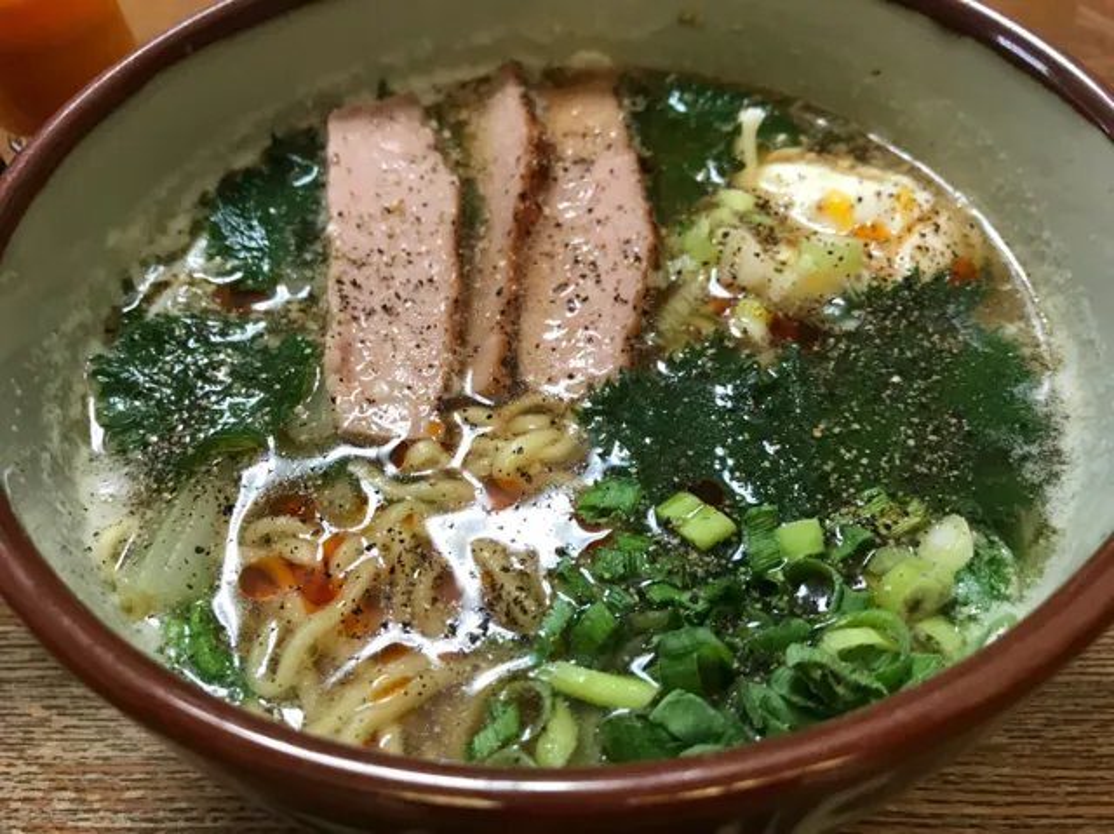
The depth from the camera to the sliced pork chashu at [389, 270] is 30 cm.
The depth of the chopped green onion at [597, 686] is 24 cm.
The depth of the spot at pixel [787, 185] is 31 cm.
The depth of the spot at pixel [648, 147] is 32 cm.
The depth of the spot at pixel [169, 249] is 30 cm.
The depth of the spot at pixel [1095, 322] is 28 cm.
